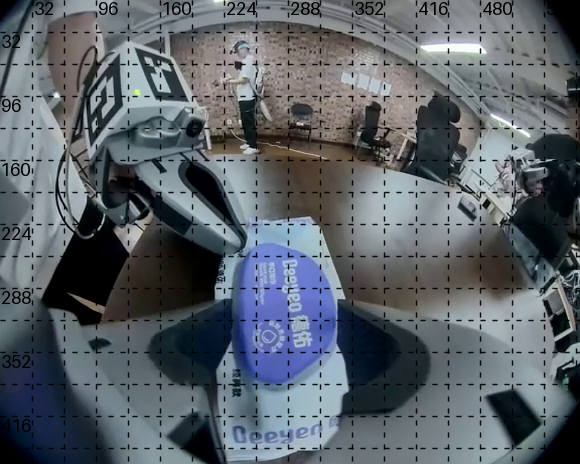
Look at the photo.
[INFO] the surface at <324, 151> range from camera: 9 feet
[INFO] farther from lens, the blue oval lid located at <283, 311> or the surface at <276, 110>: the surface at <276, 110>
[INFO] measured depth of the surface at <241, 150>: 8 feet
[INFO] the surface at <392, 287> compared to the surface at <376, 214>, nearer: the surface at <392, 287>
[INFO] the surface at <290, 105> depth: 8 feet
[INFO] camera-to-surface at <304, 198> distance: 1 foot
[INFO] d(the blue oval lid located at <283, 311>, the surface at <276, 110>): 12 feet
